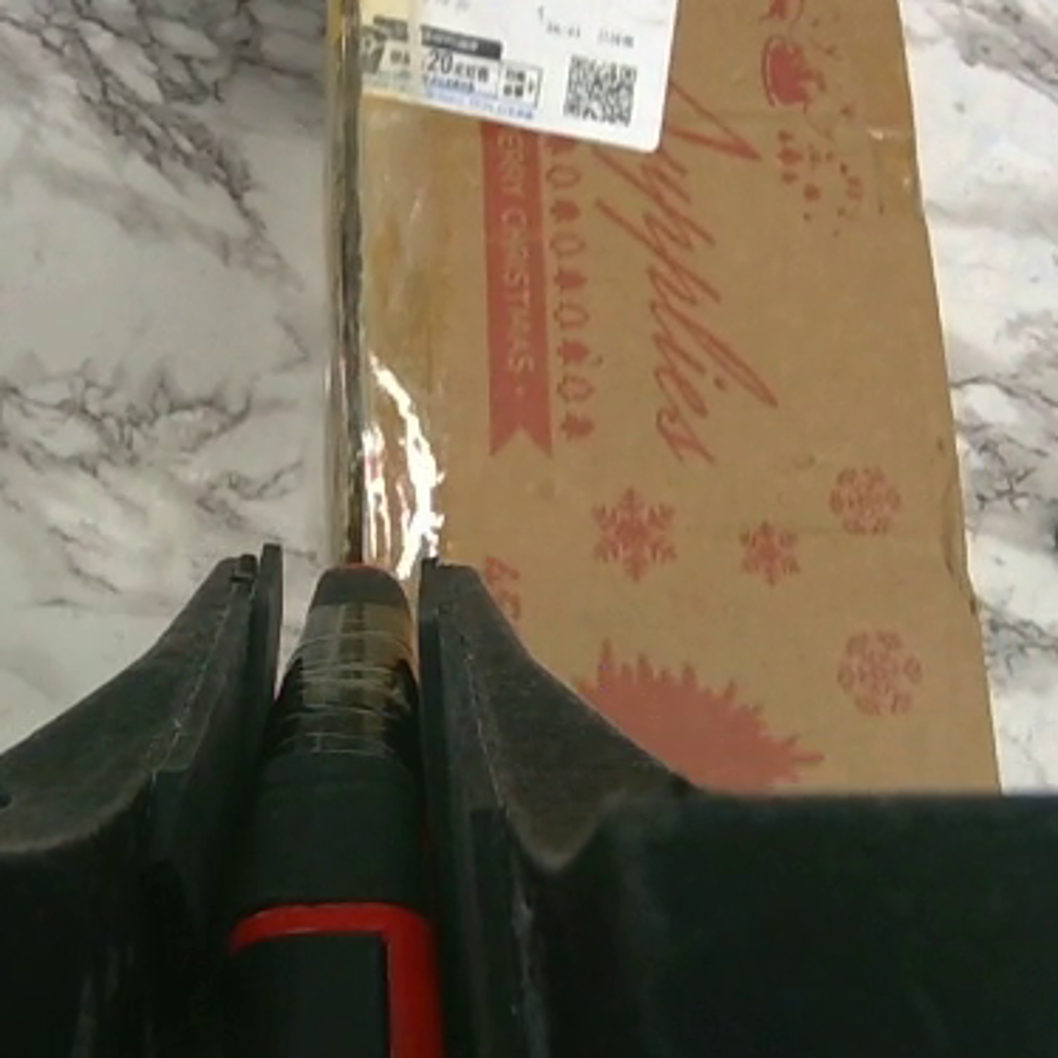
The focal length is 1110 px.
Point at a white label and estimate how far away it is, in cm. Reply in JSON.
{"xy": [519, 4], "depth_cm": 26.2}
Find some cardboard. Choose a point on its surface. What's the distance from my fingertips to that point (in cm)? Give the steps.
Where the fingertips would meet: at (361, 598), depth ≈ 14.9 cm
Cardboard: at (643, 386), depth ≈ 24.5 cm
Ahead = object depth - fingertip depth = 24.5 - 14.9 = 9.6 cm
Right of the fingertips ≈ 5.8 cm
Down from the fingertips ≈ -3.4 cm
Distance = √(ahead² + right² + down²) = √(9.6² + 5.8² + (-3.4)²) = 11.7 cm
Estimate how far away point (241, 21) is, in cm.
39.2
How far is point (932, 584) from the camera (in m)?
0.241
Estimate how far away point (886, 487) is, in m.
0.246
